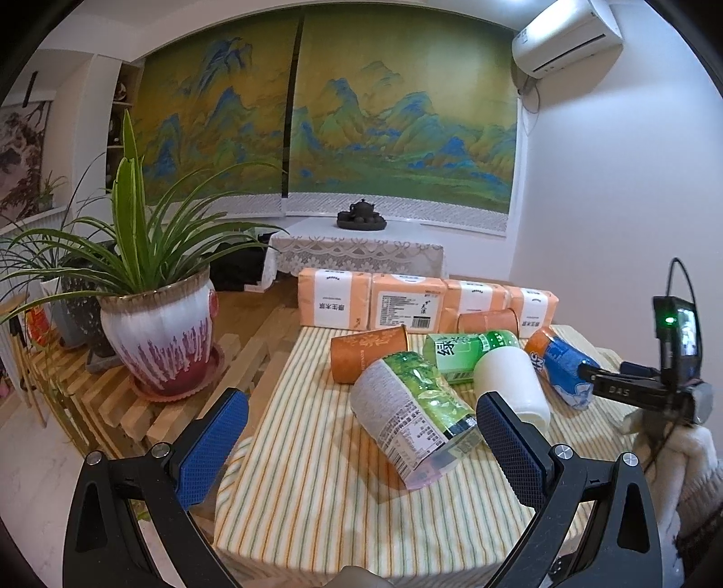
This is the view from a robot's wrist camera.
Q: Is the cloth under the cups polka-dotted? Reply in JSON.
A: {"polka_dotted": false, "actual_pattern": "striped"}
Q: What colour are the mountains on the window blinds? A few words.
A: Blue and green
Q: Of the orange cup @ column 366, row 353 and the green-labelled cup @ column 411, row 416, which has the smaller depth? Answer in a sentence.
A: Out of the orange cup @ column 366, row 353 and the green-labelled cup @ column 411, row 416, closest to the camera is the green-labelled cup.
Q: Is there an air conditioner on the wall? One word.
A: Yes
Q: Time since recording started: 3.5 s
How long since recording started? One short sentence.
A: Recording started 3.5 s ago.
